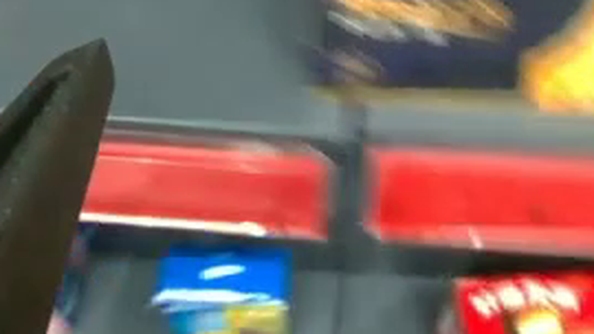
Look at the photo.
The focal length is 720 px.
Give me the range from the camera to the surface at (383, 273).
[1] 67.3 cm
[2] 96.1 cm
1
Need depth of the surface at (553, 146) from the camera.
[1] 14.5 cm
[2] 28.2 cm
2
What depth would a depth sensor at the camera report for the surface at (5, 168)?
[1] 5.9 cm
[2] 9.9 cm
2
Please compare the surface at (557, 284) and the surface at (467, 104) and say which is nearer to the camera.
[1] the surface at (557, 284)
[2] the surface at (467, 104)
2
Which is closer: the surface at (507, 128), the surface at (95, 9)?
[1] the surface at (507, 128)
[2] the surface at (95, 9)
1
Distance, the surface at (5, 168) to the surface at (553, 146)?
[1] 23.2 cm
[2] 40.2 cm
1
